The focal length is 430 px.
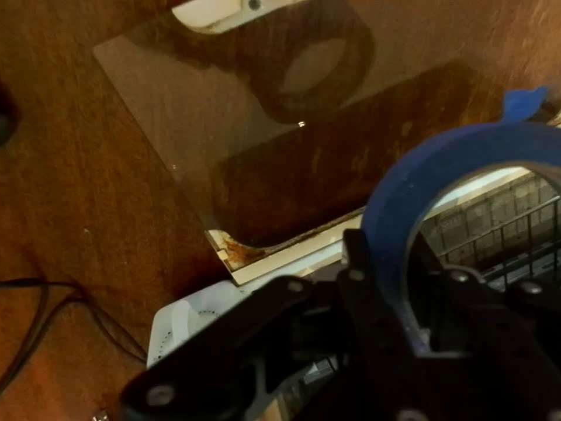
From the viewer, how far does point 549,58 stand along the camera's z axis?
11.56 inches

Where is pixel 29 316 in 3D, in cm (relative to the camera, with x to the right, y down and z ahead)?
(-17.5, 7.4, 30.9)

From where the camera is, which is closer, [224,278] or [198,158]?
[198,158]

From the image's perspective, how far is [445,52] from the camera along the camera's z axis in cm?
27.4

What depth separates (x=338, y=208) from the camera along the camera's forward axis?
0.320 metres

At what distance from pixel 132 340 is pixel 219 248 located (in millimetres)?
107

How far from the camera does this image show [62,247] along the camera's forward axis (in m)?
0.286

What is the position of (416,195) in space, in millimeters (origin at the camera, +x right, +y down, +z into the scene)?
(47, -5, 146)

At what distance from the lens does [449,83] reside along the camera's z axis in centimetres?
28.6

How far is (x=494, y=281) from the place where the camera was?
35.9cm

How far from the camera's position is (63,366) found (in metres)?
0.341

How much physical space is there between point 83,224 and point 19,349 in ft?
0.388

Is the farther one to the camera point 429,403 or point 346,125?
point 346,125

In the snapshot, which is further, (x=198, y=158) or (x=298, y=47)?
(x=198, y=158)

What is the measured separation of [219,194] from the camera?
0.955 ft

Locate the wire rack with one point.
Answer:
[511,225]

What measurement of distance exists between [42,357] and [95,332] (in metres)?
0.043

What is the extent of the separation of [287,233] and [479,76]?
0.174 meters
